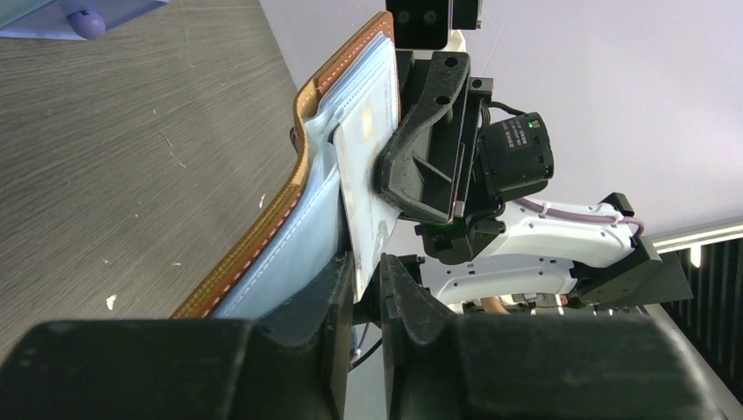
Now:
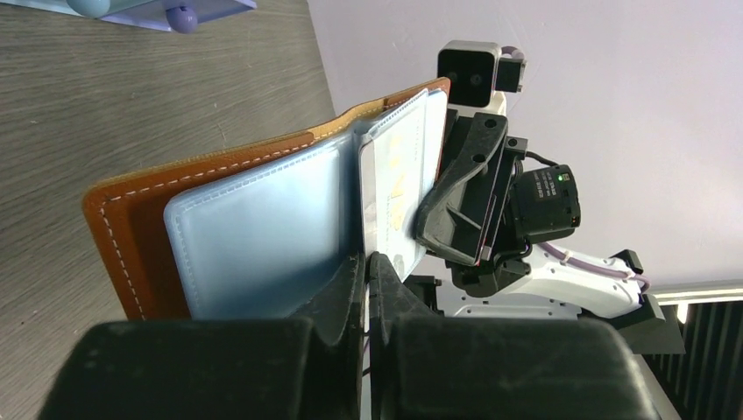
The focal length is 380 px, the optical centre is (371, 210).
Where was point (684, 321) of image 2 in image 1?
[699, 264]
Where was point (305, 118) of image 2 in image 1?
[266, 113]
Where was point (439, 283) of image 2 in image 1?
[422, 260]
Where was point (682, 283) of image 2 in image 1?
[681, 226]
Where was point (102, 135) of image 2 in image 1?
[15, 157]
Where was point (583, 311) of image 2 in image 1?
[575, 264]
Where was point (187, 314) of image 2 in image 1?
moved
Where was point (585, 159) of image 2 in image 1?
[565, 114]
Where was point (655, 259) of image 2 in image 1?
[651, 206]
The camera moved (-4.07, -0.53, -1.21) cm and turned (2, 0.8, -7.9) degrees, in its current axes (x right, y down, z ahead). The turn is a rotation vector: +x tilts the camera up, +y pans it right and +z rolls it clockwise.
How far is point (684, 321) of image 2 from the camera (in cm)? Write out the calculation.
Same point in image 1: (699, 264)
Lens distortion: small
With the camera's turn undone = (699, 264) rotated by (-2, -0.8, 7.9) degrees = (681, 321)
Parallax in x = 681 - 684 = -3 px, too small to triangulate
Depth ≈ 319.1 cm
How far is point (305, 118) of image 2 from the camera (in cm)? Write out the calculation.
Same point in image 1: (266, 113)
Lens distortion: small
With the camera's turn undone = (266, 113) rotated by (-2, -0.8, 7.9) degrees = (275, 113)
Parallax in x = 275 - 305 = -30 px
Pixels from centre = 275 - 371 = -96 px
Depth = (focal length × move right - pixels from centre × move ahead) / parallax = (380 × (-4.07) - (-96) × (-1.21)) / (-30) = (-1546.6 - 116.16) / (-30) = -1662.76 / (-30) = 55.4 cm
